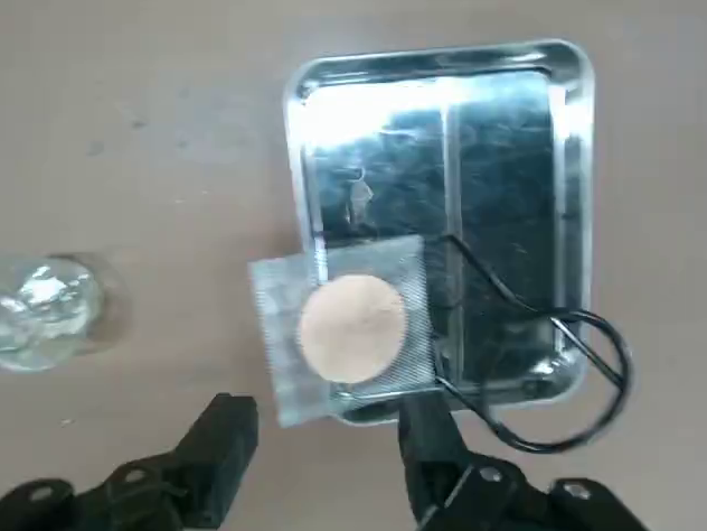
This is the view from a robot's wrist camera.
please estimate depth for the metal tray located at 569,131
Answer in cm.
31.3 centimeters

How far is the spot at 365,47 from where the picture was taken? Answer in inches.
11.8 inches

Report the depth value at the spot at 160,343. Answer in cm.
33.3 centimeters

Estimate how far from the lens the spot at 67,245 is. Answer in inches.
12.4 inches

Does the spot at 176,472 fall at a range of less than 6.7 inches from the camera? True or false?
true

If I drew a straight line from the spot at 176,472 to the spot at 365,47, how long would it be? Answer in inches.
11.3 inches

